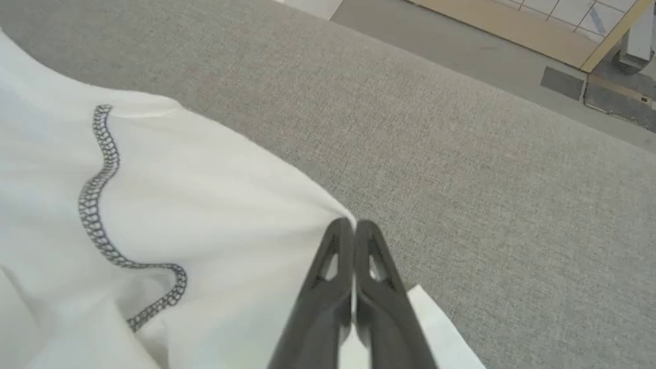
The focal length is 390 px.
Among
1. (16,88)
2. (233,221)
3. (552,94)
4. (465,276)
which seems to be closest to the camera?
(233,221)

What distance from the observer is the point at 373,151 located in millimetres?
203

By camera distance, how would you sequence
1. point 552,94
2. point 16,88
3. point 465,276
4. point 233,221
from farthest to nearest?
1. point 552,94
2. point 16,88
3. point 465,276
4. point 233,221

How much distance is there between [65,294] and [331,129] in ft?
0.459

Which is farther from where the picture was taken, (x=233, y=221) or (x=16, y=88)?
(x=16, y=88)

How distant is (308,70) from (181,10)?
0.306 ft

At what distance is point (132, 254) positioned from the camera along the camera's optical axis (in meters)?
0.157

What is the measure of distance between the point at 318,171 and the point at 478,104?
0.107 meters

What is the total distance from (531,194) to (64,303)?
0.217 m

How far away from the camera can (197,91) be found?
21.5cm

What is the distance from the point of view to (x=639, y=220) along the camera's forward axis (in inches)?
7.75

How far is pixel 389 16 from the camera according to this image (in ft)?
2.514

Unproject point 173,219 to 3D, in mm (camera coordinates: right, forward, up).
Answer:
(-61, 156, -14)

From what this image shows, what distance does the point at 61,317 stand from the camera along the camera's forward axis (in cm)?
14.9

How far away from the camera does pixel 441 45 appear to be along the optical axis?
73.6 cm

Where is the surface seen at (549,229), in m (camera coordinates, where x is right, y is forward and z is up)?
(0.109, 0.188, -0.022)

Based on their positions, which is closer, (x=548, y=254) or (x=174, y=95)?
(x=548, y=254)

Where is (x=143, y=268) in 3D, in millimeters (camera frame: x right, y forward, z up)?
(-74, 158, -34)

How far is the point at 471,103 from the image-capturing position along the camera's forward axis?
0.752ft

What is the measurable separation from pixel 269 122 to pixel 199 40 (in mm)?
75

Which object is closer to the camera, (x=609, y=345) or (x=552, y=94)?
(x=609, y=345)

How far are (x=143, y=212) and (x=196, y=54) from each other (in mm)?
112

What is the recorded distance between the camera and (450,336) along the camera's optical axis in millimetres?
160
